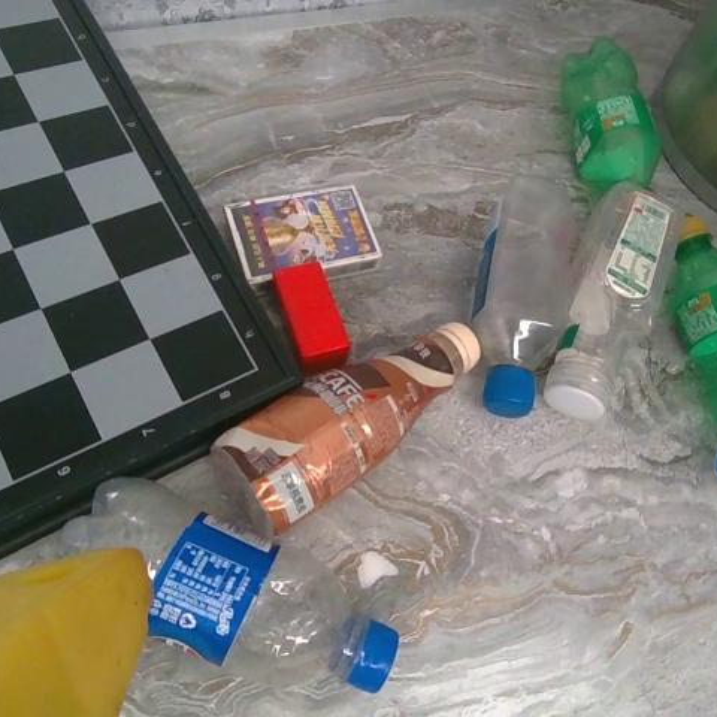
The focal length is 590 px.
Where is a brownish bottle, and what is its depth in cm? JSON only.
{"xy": [338, 436], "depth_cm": 28.8}
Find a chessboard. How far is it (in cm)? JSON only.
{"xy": [51, 224], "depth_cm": 31.7}
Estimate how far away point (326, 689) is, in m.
0.294
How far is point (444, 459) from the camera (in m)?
0.356
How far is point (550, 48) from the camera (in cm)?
53.6
